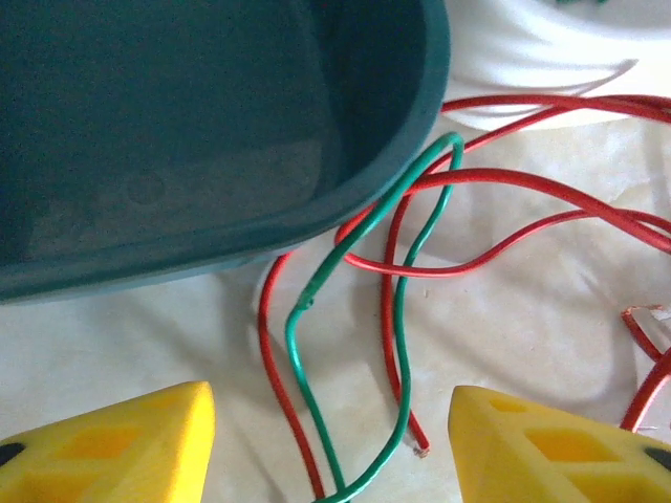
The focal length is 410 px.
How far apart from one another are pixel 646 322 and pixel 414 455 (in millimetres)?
100

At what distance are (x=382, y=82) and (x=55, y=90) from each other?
4.39 inches

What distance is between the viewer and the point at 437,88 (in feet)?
0.275

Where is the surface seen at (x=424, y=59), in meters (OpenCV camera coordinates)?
(0.020, -0.041, 0.087)

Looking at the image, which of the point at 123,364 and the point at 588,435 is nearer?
the point at 588,435

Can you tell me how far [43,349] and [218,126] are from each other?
0.090 metres

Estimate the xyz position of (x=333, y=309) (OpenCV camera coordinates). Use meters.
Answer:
(0.002, 0.018, 0.138)

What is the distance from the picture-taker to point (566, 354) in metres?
0.144

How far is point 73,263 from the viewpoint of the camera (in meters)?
0.068

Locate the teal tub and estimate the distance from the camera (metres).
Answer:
(210, 136), 0.142 metres

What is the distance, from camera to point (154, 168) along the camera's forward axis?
137 mm

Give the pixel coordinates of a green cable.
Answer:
[293,334]

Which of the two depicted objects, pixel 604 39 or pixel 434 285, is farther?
pixel 434 285

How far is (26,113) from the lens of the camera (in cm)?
13.6

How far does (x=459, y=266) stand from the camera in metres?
0.145

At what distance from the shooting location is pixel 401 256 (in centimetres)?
14.5

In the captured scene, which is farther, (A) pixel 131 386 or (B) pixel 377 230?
(B) pixel 377 230

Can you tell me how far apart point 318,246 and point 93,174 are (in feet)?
0.254

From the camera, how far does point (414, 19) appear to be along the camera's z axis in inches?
3.62
